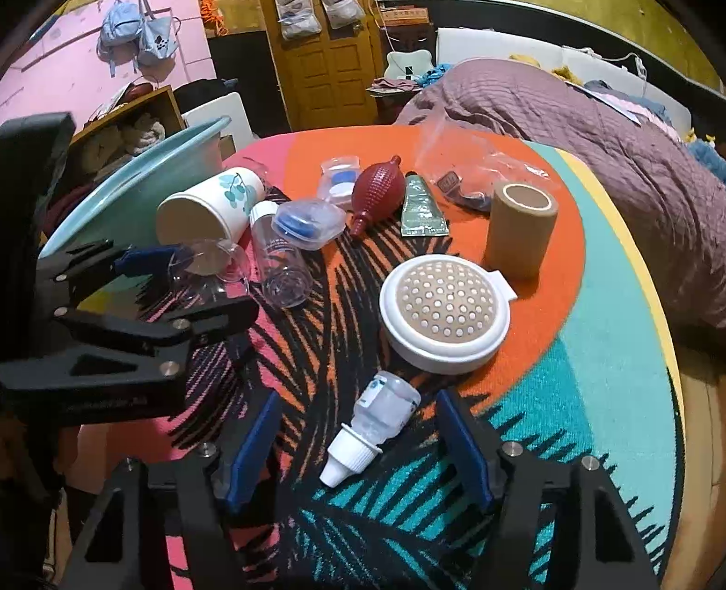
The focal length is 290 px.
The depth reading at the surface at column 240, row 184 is 21.2 cm.
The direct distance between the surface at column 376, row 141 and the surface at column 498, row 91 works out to 41.2 cm.
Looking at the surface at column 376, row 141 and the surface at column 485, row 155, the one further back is the surface at column 376, row 141.
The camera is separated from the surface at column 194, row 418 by 12.9 cm.
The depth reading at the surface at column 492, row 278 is 13.9 cm.
